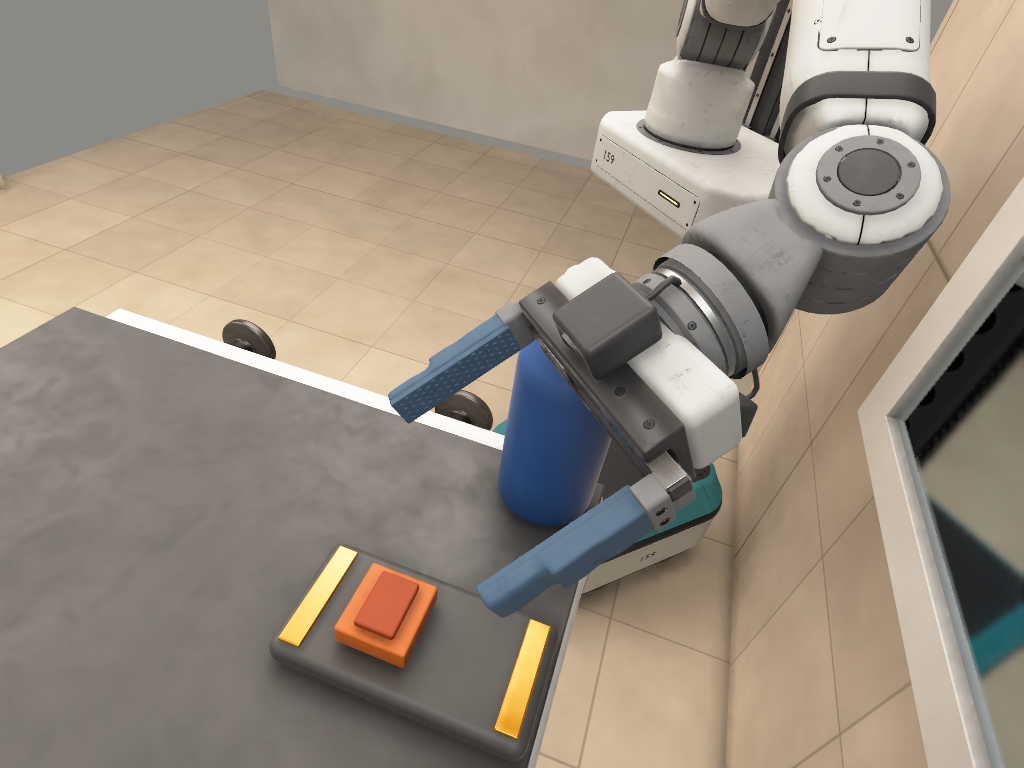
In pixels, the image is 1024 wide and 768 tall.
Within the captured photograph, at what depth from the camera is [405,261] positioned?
2483 millimetres

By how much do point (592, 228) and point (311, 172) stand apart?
1.504m

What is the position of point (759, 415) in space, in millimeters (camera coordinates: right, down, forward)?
(739, 94, 1730)

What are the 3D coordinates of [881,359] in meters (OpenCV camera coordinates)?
(0.660, -0.044, 1.034)

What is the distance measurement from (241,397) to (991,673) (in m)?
0.726

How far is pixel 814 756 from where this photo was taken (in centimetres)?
84.5

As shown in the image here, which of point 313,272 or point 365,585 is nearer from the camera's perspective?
point 365,585

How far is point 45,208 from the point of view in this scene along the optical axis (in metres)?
2.452

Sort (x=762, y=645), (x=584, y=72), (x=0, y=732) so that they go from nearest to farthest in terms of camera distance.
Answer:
1. (x=0, y=732)
2. (x=762, y=645)
3. (x=584, y=72)

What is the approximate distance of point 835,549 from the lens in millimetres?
982

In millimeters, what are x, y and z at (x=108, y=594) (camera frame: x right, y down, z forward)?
(-284, 148, 408)

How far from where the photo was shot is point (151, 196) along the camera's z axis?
2.643 m

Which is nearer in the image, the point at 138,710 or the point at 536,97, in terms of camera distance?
the point at 138,710

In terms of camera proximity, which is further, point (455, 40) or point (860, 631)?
point (455, 40)

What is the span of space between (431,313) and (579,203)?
1.370 metres

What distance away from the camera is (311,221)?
264.8cm

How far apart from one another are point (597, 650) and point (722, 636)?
1.020 ft

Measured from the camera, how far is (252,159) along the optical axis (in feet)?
10.111

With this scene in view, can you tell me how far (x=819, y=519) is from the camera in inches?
42.63

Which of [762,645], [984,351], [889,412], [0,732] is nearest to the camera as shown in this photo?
[0,732]

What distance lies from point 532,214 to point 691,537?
2.031 metres

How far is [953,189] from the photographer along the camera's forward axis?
3.167ft

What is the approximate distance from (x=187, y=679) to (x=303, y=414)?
0.247 meters
